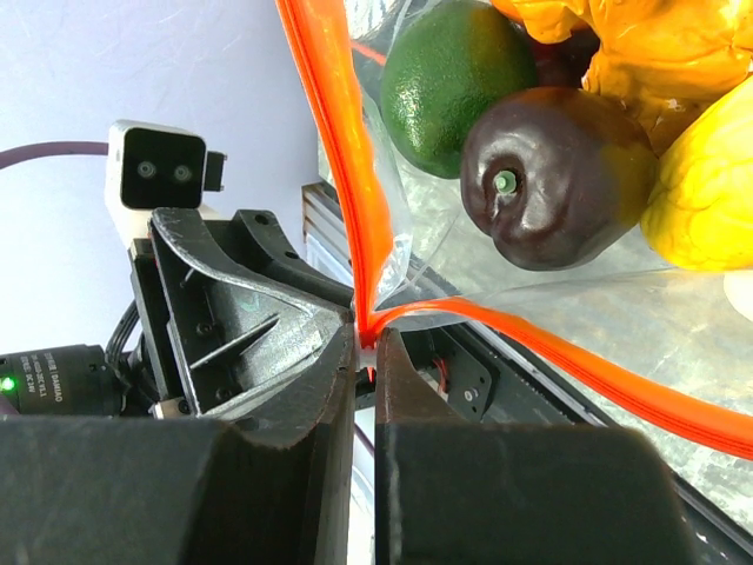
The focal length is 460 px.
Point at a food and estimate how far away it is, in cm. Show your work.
Pixel: (558, 175)
Endpoints: (486, 232), (623, 114)
Span in pixels = sqrt((623 - 486)**2 + (232 - 114)**2) = 181 px
Real span ~ 6.5 cm
Depth = focal length * real span / span in pixels = 460 * 6.5 / 181 = 16.5 cm
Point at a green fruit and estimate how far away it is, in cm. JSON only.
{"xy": [461, 58], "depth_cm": 19.0}
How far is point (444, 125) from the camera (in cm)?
20.0
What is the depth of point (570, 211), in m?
0.16
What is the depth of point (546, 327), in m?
0.35
